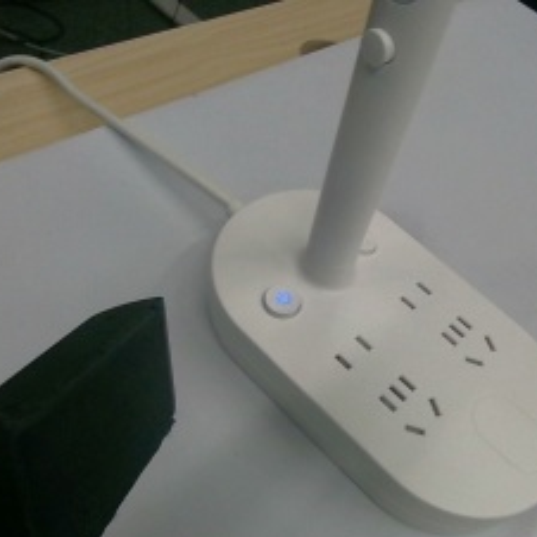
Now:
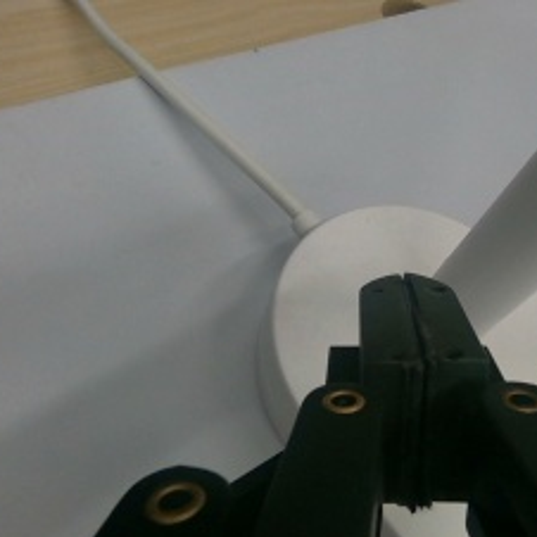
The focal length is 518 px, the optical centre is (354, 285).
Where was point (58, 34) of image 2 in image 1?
[42, 102]
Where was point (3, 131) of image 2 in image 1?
[13, 174]
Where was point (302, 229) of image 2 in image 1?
[231, 213]
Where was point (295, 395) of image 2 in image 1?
[230, 314]
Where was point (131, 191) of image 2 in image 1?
[109, 204]
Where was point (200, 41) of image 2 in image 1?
[153, 93]
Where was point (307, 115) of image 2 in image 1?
[238, 137]
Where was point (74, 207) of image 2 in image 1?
[69, 220]
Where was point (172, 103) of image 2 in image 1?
[133, 140]
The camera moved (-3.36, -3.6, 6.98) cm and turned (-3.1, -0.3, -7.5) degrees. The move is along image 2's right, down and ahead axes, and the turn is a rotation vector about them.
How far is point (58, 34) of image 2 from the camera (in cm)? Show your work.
Match in image 1: (42, 102)
Lens distortion: small
Corrected for the turn = (42, 102) rotated by (3.1, 0.3, 7.5) degrees = (67, 30)
Shift in x = 67 - 58 = 9 px, too small to triangulate
Depth ≈ 24.6 cm
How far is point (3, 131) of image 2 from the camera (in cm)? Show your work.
Match in image 1: (13, 174)
Lens distortion: small
Corrected for the turn = (13, 174) rotated by (3.1, 0.3, 7.5) degrees = (31, 101)
Shift in y = 101 - 131 = -30 px
Pixels from centre = 101 - 285 = -184 px
Depth = (focal length · move down - pixels from centre · move ahead) / shift = (518 · (-3.6) - (-184) · 6.98) / (-30) = (-1864.8 - (-1284.32)) / (-30) = -580.48 / (-30) = 19.3 cm
